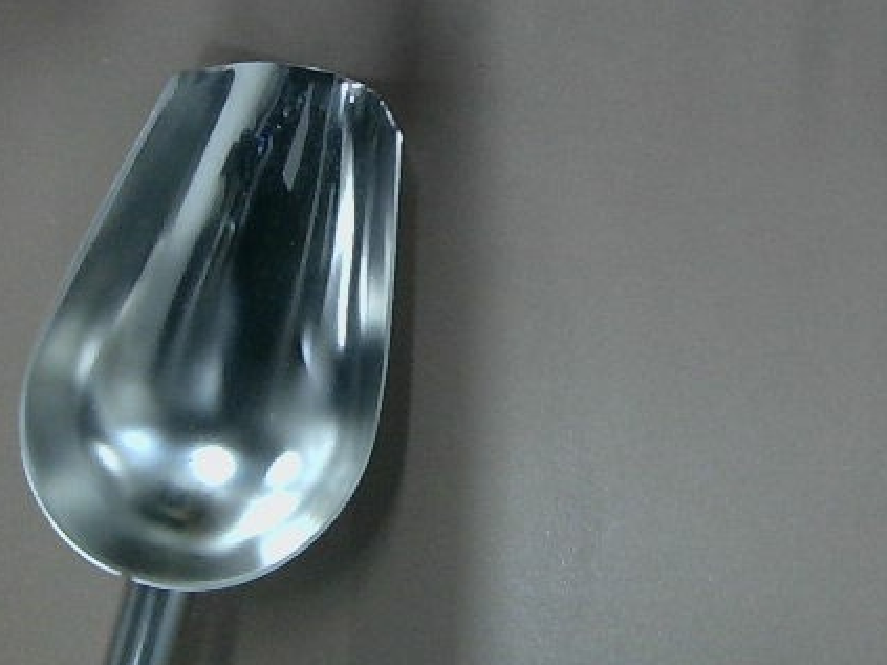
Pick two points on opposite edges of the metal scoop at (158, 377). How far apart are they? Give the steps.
Physical size ≈ 9.6 cm
Edge pixels: (29, 369), (384, 393)
Size in pixels = √((384 − 29)² + (393 − 369)²) = 356 px
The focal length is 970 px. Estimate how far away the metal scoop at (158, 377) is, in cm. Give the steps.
Distance = focal length × physical size / size in pixels = 970 × 9.6 / 356 = 26.2 cm
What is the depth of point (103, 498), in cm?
26.1
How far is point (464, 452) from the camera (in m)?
0.301
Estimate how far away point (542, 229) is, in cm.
29.8
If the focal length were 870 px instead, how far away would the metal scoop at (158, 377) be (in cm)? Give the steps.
Distance = focal length × physical size / size in pixels = 870 × 9.6 / 356 = 23.5 cm
